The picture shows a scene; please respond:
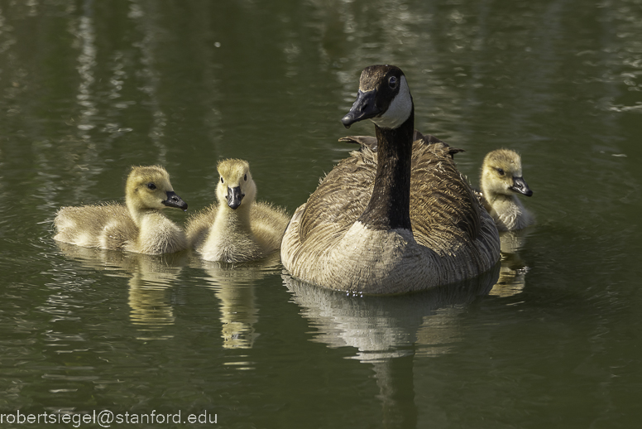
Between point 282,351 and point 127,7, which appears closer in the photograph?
point 282,351

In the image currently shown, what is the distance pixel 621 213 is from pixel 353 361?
7.74 meters

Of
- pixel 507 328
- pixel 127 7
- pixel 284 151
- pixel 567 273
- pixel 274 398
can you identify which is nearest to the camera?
pixel 274 398

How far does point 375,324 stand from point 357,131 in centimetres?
1239

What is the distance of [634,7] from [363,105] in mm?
29090

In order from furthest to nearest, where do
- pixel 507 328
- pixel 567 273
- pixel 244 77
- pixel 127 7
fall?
pixel 127 7, pixel 244 77, pixel 567 273, pixel 507 328

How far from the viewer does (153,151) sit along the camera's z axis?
25.9m

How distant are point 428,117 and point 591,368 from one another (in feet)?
47.6

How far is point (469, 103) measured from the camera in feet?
98.3

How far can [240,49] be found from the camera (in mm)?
37719

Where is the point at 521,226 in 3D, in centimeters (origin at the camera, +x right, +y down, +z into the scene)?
(243, 15, 2180)

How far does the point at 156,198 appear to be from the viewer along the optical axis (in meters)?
19.7

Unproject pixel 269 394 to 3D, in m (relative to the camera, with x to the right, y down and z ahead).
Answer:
(-0.38, 1.34, 13.34)

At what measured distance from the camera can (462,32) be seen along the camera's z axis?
39656 millimetres

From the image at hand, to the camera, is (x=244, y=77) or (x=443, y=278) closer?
(x=443, y=278)

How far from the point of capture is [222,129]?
27.7m

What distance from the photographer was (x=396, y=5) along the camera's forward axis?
147 feet

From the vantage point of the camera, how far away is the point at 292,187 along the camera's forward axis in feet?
77.5

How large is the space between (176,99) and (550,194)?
9654mm

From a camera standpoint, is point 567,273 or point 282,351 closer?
point 282,351

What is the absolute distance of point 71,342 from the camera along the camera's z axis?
601 inches

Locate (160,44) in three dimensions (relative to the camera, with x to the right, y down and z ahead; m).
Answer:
(-3.38, -3.59, 37.91)

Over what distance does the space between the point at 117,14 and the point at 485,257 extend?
2547 cm
